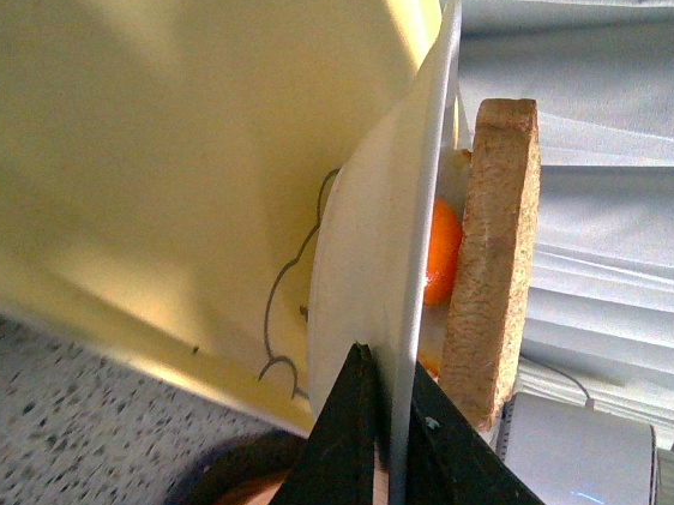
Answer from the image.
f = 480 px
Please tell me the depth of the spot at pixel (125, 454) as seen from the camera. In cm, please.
around 11.7 cm
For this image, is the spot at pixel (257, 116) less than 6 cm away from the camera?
nope
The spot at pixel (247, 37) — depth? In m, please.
around 0.139 m
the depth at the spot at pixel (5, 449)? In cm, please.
around 9.0 cm
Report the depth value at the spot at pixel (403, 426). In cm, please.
around 7.7 cm
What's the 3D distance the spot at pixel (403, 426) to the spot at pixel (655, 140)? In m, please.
around 0.355 m
